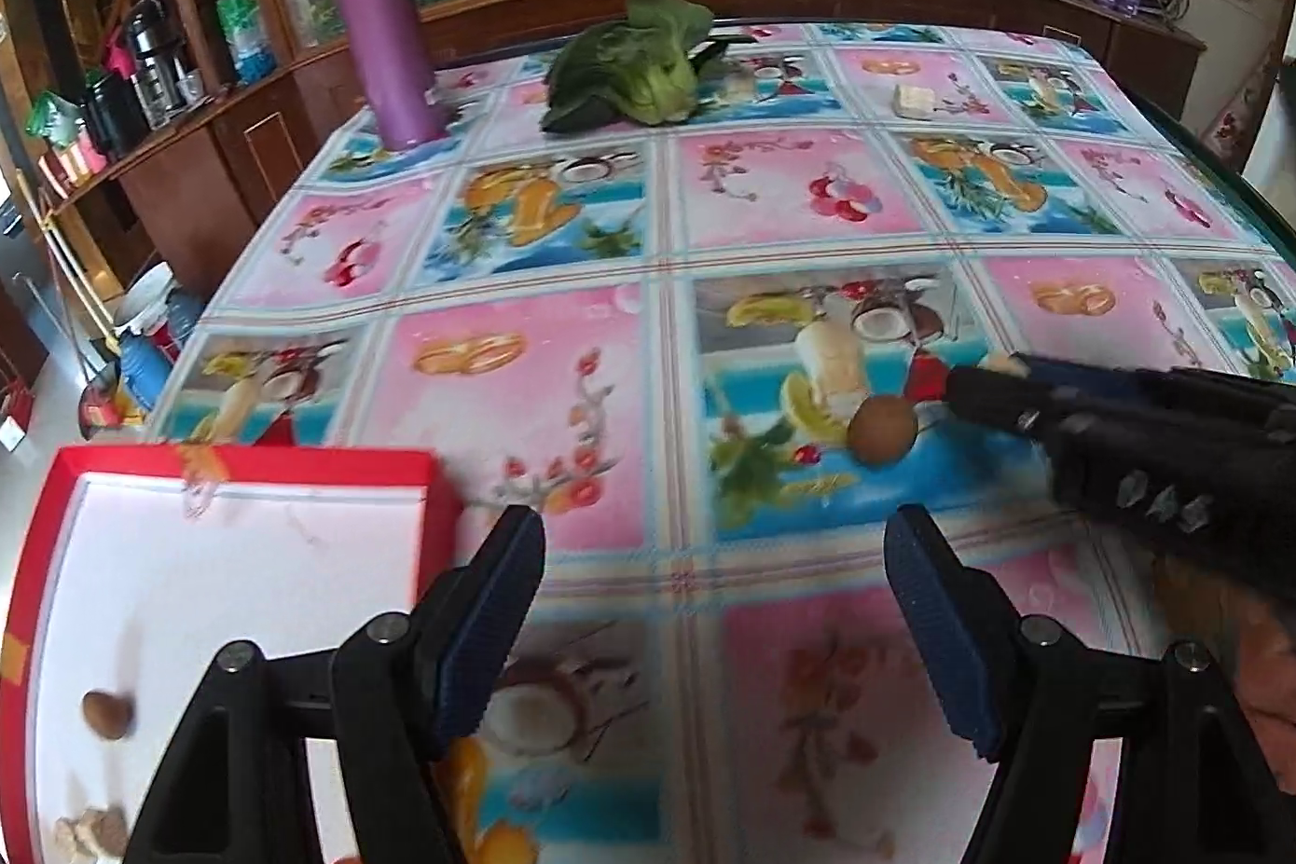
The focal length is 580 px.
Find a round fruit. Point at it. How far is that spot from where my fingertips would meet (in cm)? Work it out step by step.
Where the fingertips would meet: pixel (710, 516), depth ~ 13.1 cm
Round fruit: pixel (884, 432), depth ~ 17.9 cm
Forward = object depth - fingertip depth = 17.9 - 13.1 = 4.8 cm
Right of the fingertips ~ 5.6 cm
Down from the fingertips ~ -1.4 cm
Straight-line distance = sqrt(forward**2 + right**2 + down**2) = sqrt(4.8**2 + 5.6**2 + (-1.4)**2) = 7.5 cm
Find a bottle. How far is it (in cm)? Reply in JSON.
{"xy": [379, 24], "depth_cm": 31.9}
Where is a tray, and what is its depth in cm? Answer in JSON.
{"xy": [253, 490], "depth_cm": 17.4}
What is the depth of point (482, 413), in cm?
21.5
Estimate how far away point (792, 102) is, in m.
0.395
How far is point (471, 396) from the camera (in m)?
0.221
